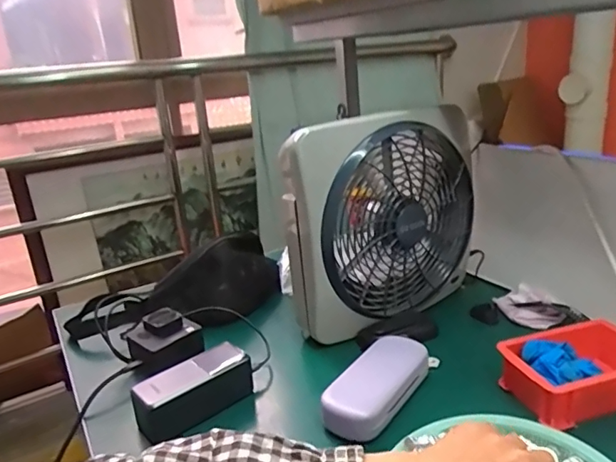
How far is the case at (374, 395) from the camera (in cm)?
56.2
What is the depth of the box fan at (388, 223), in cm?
71.9
